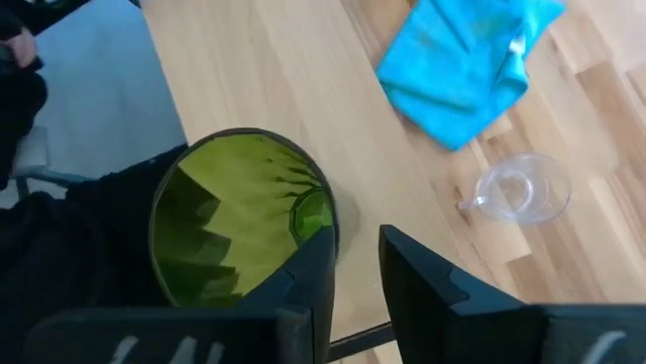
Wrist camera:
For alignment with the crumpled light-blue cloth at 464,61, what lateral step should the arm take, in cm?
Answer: 15.9 centimeters right
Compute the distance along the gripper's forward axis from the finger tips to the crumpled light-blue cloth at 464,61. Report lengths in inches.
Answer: 13.5 inches
